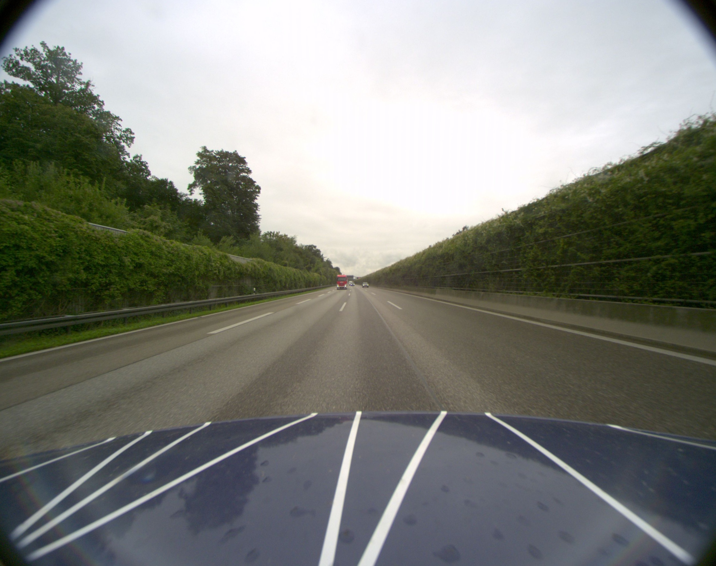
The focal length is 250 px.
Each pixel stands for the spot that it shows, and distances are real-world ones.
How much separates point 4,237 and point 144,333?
4.56 m

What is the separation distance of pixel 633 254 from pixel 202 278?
21387mm

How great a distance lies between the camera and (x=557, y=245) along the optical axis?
8901 millimetres

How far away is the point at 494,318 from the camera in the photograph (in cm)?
1048

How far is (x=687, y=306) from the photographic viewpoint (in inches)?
217

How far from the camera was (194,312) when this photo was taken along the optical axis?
55.6 ft

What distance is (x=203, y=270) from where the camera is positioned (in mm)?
16931

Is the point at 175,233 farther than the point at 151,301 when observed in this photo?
Yes

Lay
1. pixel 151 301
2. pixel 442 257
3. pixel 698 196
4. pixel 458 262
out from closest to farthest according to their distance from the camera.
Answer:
pixel 698 196
pixel 151 301
pixel 458 262
pixel 442 257

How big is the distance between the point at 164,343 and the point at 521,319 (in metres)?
12.5

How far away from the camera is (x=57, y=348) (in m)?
7.33

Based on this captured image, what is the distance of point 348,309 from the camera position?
50.9 ft

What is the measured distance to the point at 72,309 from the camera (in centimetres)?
1001

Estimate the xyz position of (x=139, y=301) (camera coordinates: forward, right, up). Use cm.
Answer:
(1303, -1137, -79)

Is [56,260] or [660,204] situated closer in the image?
[660,204]

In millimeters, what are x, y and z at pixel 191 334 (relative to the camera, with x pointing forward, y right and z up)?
(9181, -6151, -1765)

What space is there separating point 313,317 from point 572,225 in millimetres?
10800

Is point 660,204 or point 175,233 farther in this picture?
point 175,233

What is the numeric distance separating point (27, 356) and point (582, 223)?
16015 mm

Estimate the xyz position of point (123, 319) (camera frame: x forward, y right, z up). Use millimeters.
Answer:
(9843, -9223, -1336)

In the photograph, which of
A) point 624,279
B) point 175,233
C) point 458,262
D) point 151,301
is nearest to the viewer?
point 624,279

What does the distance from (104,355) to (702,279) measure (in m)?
14.0

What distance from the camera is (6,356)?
252 inches
